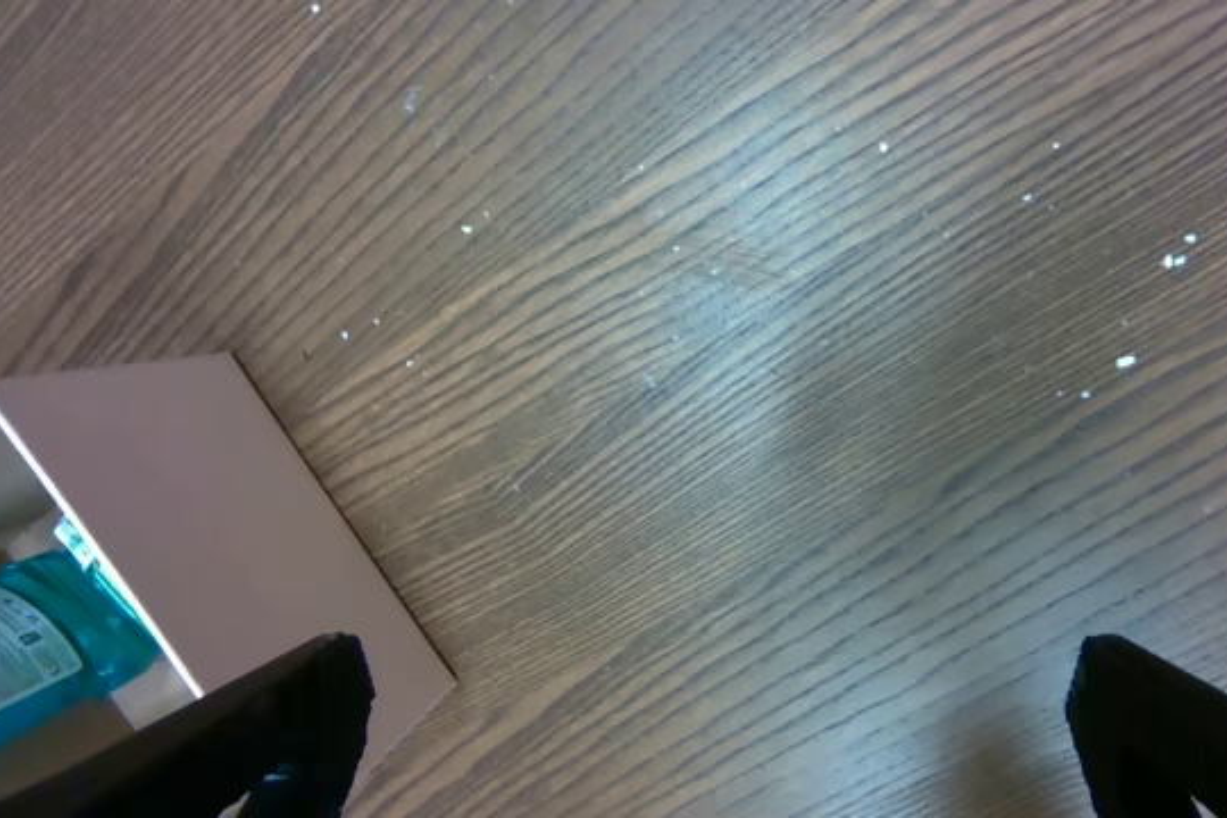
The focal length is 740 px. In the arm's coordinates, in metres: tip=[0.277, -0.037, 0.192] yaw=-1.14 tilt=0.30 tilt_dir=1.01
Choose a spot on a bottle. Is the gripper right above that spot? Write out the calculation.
Bottle: pixel (71, 644)
Going straight down, the gripper lands at: (799, 406)
Offset right in the image ≈ -0.322 m
Offset up in the image ≈ -0.113 m
Image right, in the arm's axes = (cos(yaw), sin(yaw)) = (cos(-1.14), sin(-1.14)) = (0.418, -0.909)
Image up, in the arm's axes = (-sin(yaw), cos(yaw)) = (0.909, 0.418)
Move = offset right × image right + offset up × image up = -0.322 × (0.418, -0.909) + (-0.113) × (0.909, 0.418) = (-0.237, 0.245) m
New position = tip + move = (0.277, -0.037) + (-0.237, 0.245) = (0.040, 0.208) m
Length of the move = √((-0.237)² + 0.245²) = 0.341 m
Lined up (within 0.02 m)? 0.341 ≥ 0.02, so no
